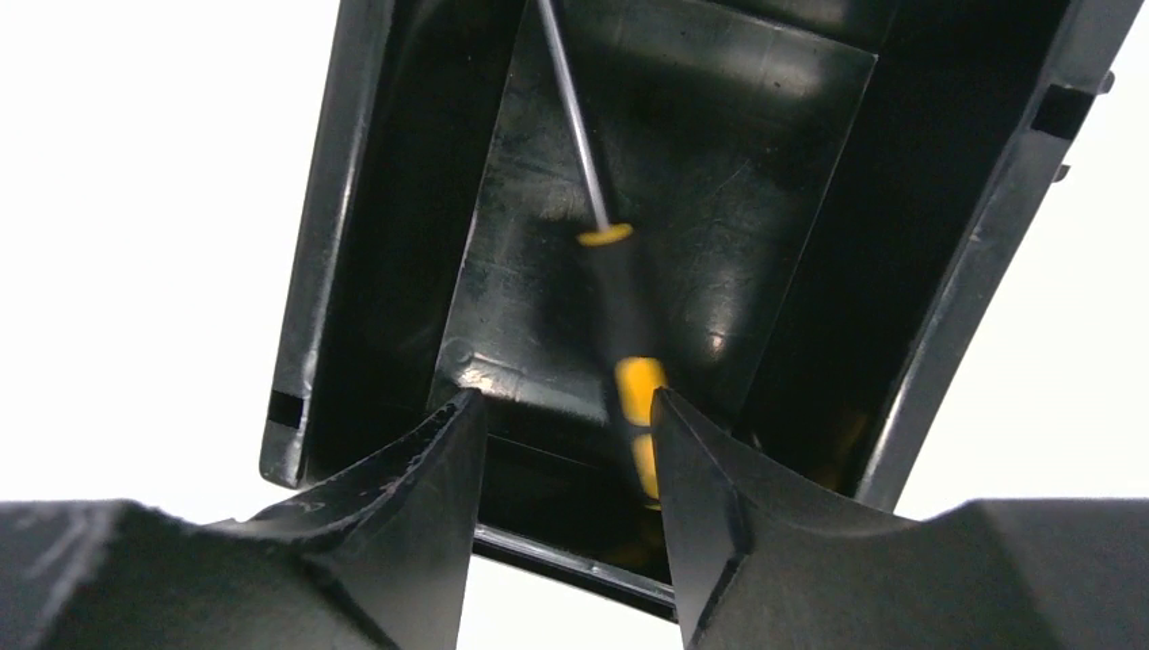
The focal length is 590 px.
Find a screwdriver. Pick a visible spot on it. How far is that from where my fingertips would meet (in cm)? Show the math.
Where the fingertips would meet: at (570, 400), depth ~ 14.9 cm
Screwdriver: at (628, 351), depth ~ 17.9 cm
Ahead = object depth - fingertip depth = 17.9 - 14.9 = 3.0 cm
Right of the fingertips ~ 1.7 cm
Down from the fingertips ~ -1.1 cm
Straight-line distance = sqrt(ahead**2 + right**2 + down**2) = sqrt(3.0**2 + 1.7**2 + (-1.1)**2) = 3.6 cm
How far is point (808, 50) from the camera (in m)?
0.157
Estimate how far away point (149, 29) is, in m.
0.178
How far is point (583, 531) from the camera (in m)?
0.168
